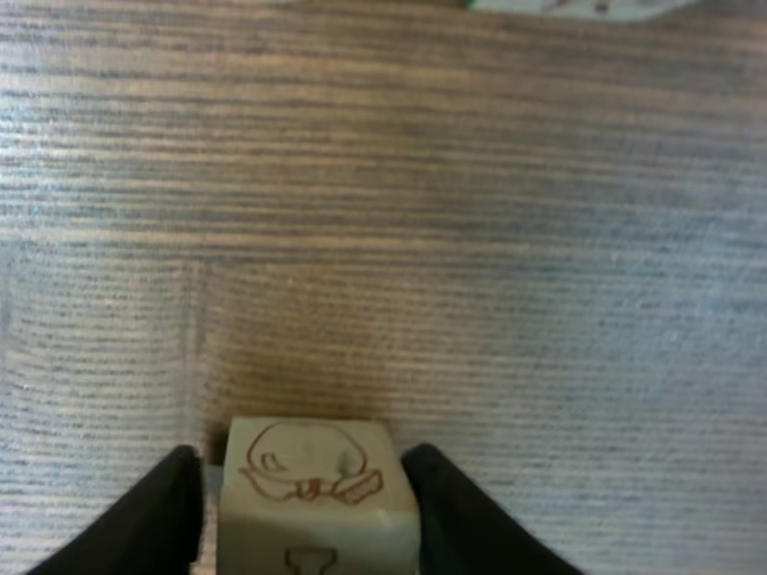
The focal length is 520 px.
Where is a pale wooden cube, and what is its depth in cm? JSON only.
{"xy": [317, 497], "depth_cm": 7.8}
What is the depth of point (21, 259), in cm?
9.4
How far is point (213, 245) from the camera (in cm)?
9.5
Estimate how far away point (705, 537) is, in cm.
11.6
